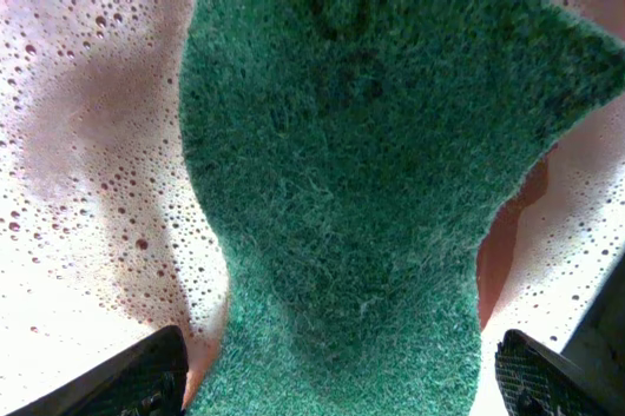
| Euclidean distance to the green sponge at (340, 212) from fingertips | 0.038 meters. |
